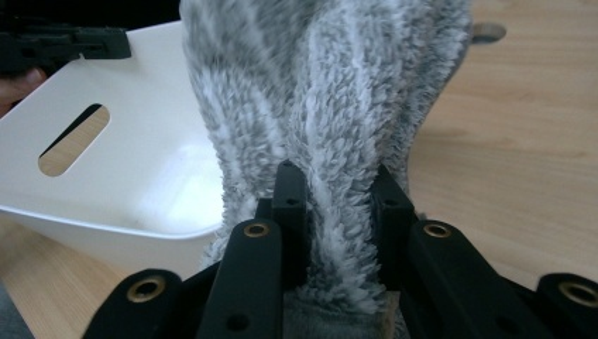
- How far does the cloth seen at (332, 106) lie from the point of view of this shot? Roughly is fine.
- I'd say 0.09 m.
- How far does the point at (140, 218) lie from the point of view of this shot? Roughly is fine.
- I'd say 0.34 m.
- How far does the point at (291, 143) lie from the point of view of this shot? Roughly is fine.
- I'd say 0.09 m.
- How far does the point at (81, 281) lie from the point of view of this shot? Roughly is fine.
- I'd say 0.31 m.
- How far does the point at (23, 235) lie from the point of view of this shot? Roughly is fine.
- I'd say 0.38 m.
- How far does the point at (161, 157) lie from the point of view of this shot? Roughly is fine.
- I'd say 0.37 m.
